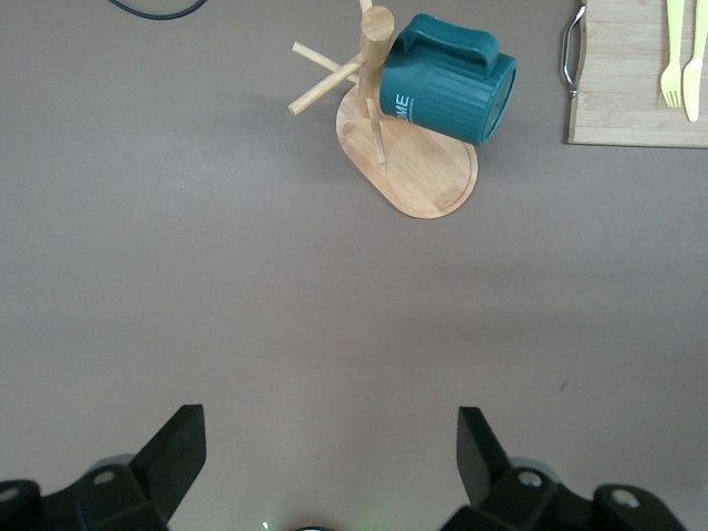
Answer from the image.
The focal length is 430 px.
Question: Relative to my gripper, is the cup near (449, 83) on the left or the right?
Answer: right

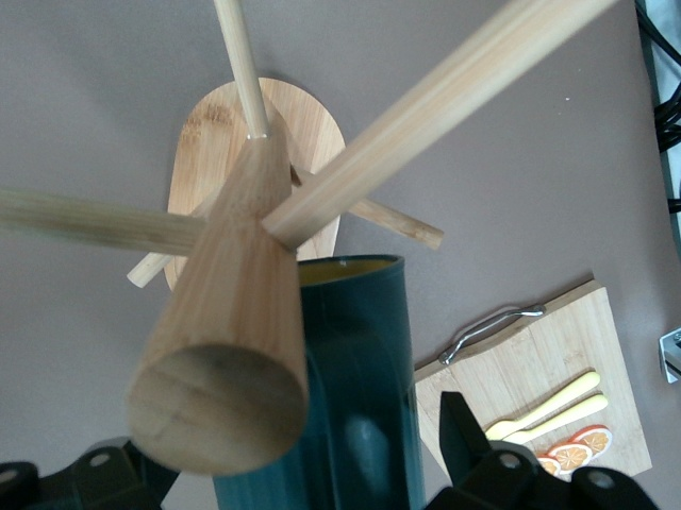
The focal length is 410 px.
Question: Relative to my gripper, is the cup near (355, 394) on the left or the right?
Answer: right

